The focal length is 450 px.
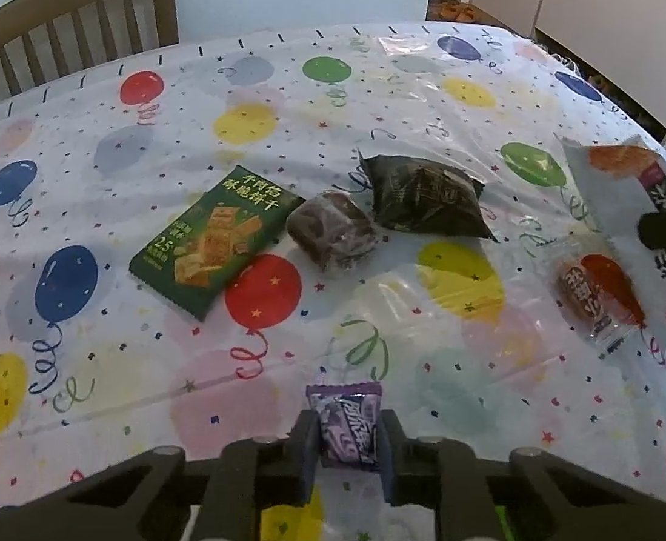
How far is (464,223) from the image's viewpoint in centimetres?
22.2

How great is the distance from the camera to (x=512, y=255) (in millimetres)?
228

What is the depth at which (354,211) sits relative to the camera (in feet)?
0.69

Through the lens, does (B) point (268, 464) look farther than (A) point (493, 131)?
No

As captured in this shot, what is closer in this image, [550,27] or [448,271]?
[448,271]

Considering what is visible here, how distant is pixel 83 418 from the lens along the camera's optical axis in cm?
16.5

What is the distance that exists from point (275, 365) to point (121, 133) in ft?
0.71

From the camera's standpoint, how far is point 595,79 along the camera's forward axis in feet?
6.17

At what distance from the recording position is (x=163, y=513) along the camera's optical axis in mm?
74

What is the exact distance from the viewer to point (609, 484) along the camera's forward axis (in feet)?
0.23

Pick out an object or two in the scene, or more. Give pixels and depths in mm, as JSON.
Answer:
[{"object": "balloon tablecloth", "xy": [420, 83], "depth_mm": 341}, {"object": "purple candy packet", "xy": [346, 428], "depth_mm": 142}]

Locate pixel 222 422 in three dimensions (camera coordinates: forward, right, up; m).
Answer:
(0.168, -0.044, -0.059)

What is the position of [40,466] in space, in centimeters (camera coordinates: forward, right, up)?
(14.9, -12.5, -7.9)

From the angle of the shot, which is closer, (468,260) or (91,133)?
(468,260)

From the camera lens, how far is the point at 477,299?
0.685 feet

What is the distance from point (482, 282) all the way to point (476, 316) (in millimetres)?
22

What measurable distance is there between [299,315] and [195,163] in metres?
0.13

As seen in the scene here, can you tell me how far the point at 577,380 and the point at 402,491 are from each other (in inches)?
5.24
